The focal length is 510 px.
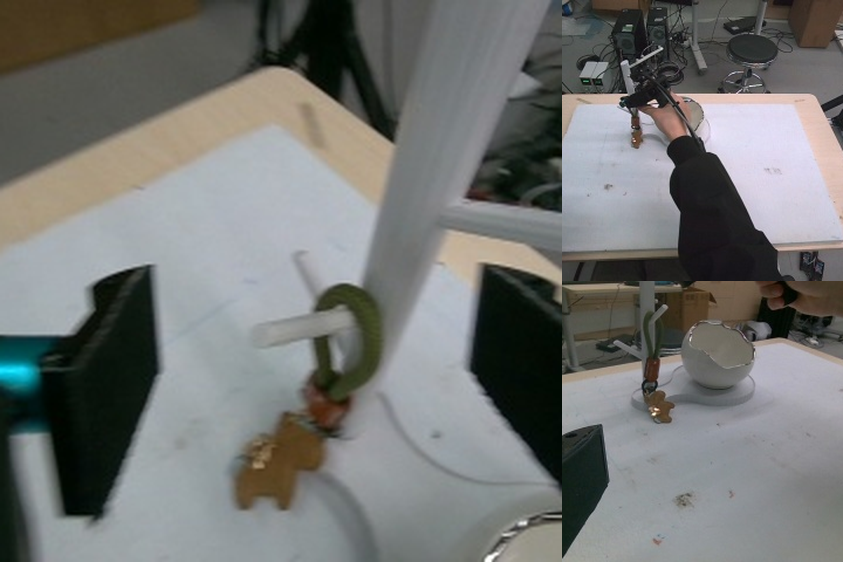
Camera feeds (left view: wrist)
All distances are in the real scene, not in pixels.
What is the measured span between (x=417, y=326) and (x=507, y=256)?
0.100 m

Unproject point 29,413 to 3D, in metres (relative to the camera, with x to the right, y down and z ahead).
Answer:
(-0.037, 0.019, 0.072)

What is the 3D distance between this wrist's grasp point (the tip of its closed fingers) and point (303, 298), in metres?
0.228

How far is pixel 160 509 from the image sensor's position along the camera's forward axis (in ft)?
0.860

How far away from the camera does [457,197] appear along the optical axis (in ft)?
0.410

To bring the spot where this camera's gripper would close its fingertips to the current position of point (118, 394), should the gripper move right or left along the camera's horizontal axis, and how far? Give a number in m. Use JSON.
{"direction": "left", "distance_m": 0.031}

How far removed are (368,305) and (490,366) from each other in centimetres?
6.4

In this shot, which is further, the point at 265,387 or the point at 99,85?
the point at 99,85

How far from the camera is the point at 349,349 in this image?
0.192 meters

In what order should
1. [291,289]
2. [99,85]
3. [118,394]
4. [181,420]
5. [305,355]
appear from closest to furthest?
[118,394] → [181,420] → [305,355] → [291,289] → [99,85]

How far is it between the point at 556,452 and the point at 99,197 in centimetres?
38.3

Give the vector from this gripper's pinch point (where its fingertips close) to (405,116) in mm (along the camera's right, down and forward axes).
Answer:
(24, -45, 6)

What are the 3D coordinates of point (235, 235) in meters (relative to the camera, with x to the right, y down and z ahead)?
(-0.034, -0.033, 0.371)

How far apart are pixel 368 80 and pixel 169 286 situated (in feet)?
3.347

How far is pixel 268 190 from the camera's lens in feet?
1.307

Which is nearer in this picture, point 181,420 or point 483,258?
point 181,420

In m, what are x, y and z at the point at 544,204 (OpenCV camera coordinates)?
(0.652, -0.189, 1.284)

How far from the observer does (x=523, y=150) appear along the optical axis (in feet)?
4.586

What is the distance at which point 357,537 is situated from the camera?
258 millimetres

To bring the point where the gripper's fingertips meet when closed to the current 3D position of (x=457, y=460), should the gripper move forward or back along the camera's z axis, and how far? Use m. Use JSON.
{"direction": "forward", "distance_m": 0.155}

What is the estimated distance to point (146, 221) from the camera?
37.8cm

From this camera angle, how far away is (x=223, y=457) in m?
0.279

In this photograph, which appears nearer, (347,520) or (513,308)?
(513,308)

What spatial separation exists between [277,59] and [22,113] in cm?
82.5

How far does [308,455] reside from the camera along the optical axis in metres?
0.254

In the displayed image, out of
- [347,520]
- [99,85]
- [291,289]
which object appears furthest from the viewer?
[99,85]

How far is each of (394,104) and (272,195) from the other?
1239mm
